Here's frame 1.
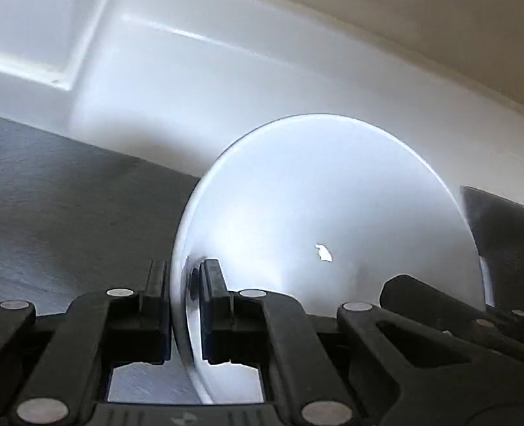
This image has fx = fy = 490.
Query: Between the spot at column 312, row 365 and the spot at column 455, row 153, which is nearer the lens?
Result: The spot at column 312, row 365.
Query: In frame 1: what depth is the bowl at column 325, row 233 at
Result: ~7.7 in.
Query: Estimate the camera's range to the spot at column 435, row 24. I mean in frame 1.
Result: ~15.7 in.
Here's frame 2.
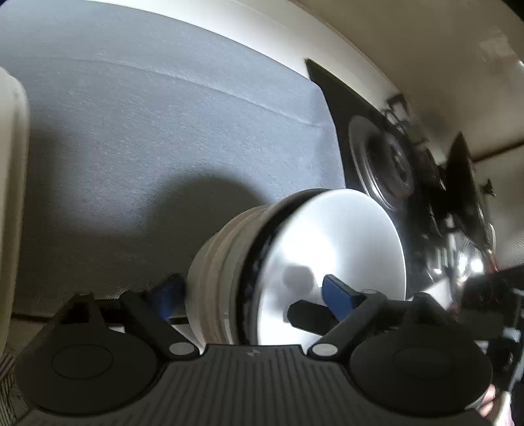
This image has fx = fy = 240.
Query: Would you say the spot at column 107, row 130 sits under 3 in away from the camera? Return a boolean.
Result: False
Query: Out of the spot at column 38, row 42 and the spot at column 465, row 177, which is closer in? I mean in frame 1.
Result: The spot at column 38, row 42.
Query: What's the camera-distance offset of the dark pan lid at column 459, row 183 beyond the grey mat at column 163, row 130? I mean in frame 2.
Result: ~12.9 in.
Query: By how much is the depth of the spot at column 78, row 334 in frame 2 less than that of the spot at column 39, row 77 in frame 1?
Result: 8.4 in.
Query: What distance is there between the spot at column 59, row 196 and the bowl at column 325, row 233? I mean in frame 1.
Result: ~7.4 in.
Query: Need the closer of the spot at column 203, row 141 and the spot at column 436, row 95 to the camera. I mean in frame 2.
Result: The spot at column 203, row 141.
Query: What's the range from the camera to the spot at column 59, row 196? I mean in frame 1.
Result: ~11.7 in.
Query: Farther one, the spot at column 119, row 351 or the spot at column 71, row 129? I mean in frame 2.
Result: The spot at column 71, row 129.
